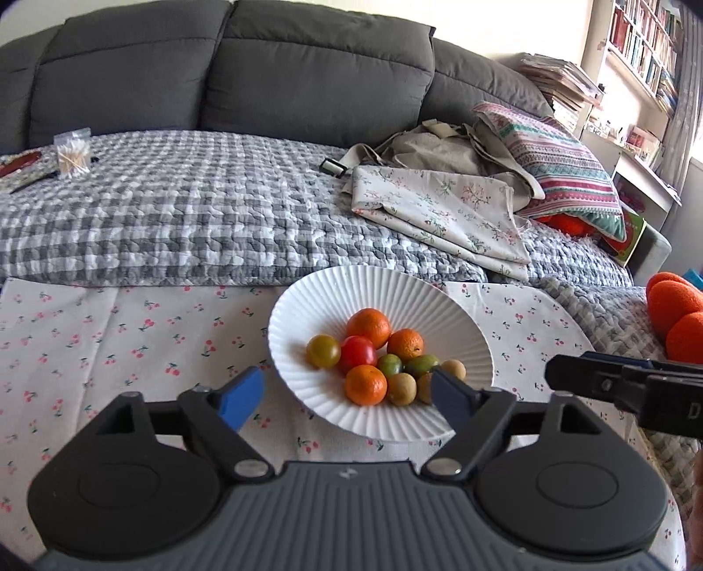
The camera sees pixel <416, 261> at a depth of 43.0 centimetres.
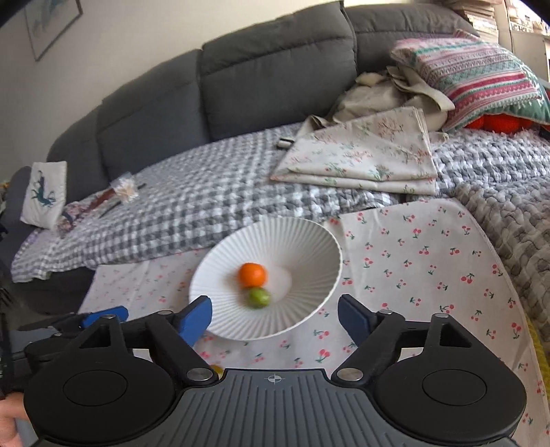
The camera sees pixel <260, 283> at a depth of 34.8 centimetres.
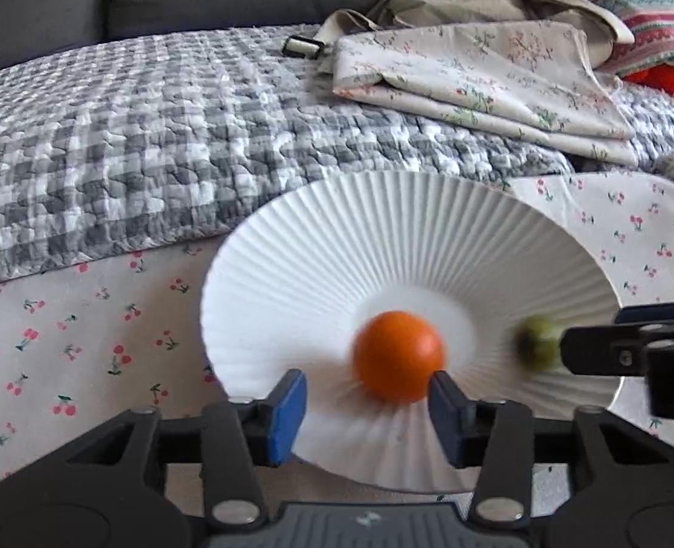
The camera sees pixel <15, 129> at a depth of 30.8 centimetres.
